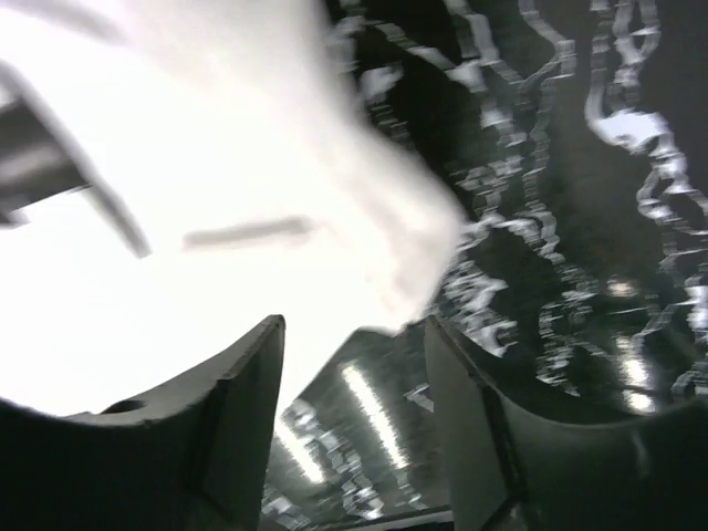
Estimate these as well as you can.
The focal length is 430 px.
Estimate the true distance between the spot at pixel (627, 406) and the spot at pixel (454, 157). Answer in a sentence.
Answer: As the crow flies, the spot at pixel (627, 406) to the spot at pixel (454, 157) is 8 in.
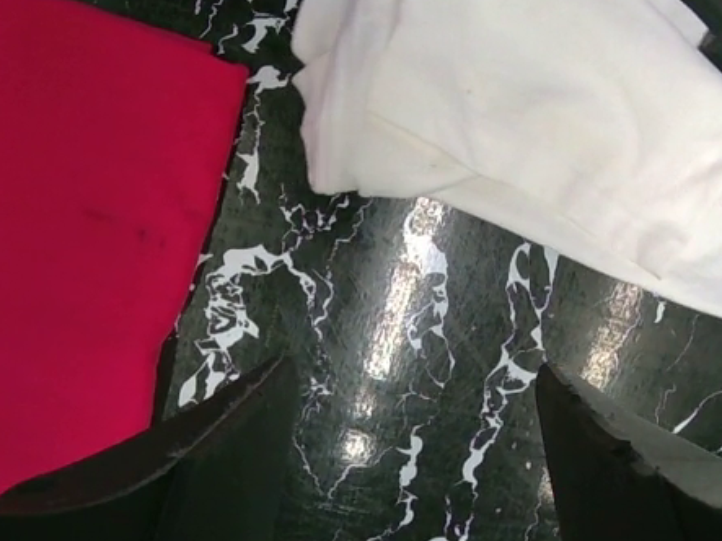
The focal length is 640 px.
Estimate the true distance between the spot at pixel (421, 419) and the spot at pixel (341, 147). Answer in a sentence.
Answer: As the crow flies, the spot at pixel (421, 419) to the spot at pixel (341, 147) is 6 in.
